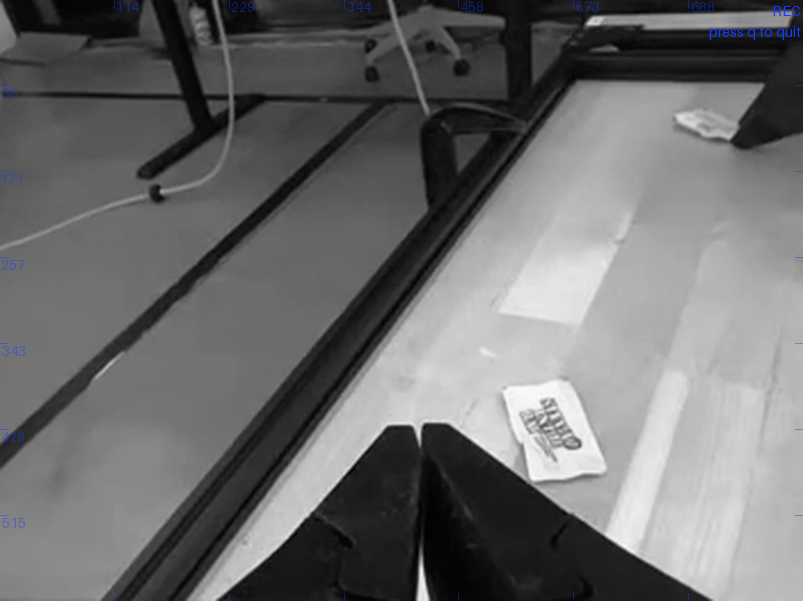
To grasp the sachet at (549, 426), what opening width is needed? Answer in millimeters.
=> about 34 millimeters
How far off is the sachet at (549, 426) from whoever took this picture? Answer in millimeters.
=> about 343 millimeters
